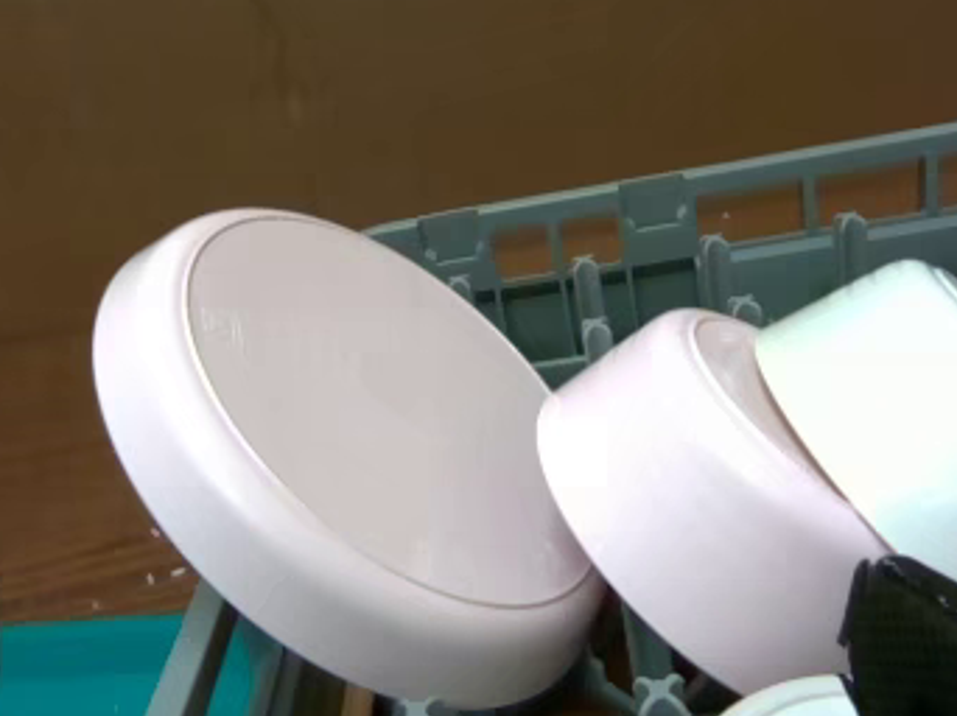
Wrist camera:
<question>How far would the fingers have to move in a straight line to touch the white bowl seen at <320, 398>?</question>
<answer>~0.161 m</answer>
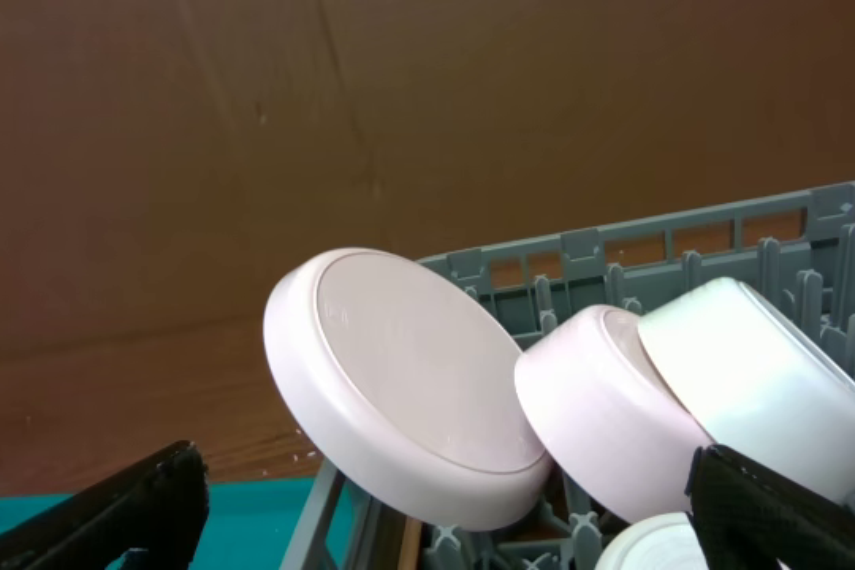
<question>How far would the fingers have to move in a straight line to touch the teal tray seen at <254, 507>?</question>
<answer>~0.318 m</answer>
